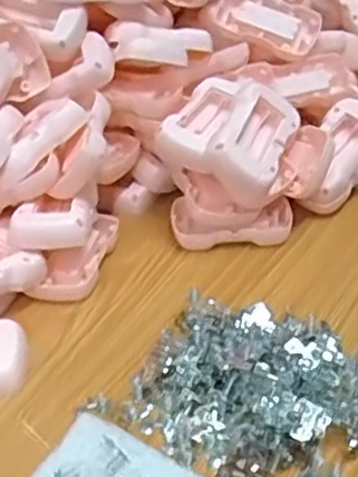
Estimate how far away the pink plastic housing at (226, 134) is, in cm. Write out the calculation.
Opposite edges: (160, 124), (275, 182)
Physical size ~ 9.4 cm
Size in pixels = sqrt((275 - 160)**2 + (182 - 124)**2) = 129 px
Focal length ~ 700 px
Depth = focal length * physical size / size in pixels = 700 * 9.4 / 129 = 51.0 cm
